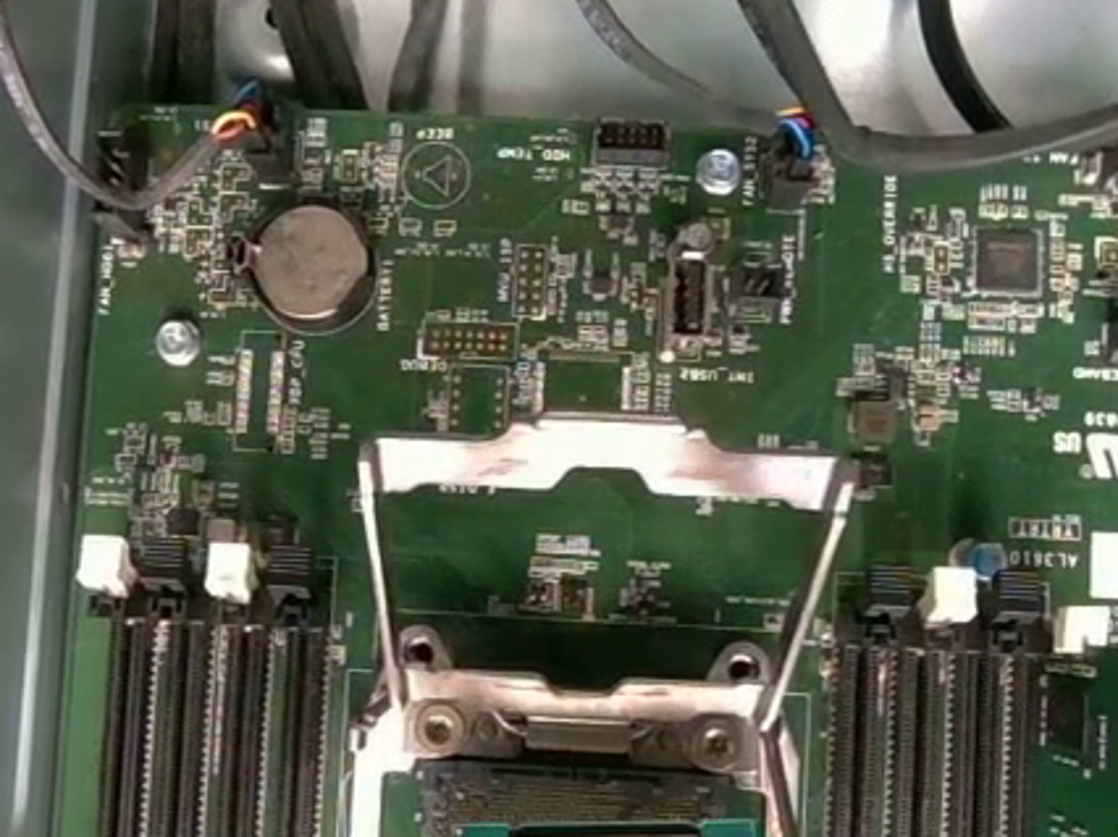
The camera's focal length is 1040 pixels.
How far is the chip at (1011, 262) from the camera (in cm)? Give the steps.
Actual span ≈ 1.2 cm
Edges: (974, 262), (1040, 262)
Apparent span = 1040 - 974 = 66 px
Distance from the camera = focal length · actual span / apparent span = 1040 · 1.2 / 66 = 18.9 cm
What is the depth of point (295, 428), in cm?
18.3
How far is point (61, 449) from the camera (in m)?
0.180
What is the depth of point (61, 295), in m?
0.179
